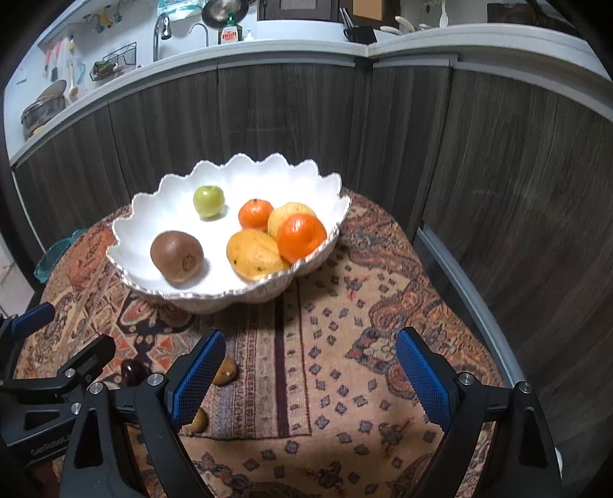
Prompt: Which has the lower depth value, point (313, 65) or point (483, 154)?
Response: point (483, 154)

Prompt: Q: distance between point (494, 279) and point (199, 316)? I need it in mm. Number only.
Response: 369

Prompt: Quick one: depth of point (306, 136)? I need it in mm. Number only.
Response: 649

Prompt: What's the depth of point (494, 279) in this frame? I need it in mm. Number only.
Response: 258

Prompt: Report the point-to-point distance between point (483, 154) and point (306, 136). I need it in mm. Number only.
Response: 538

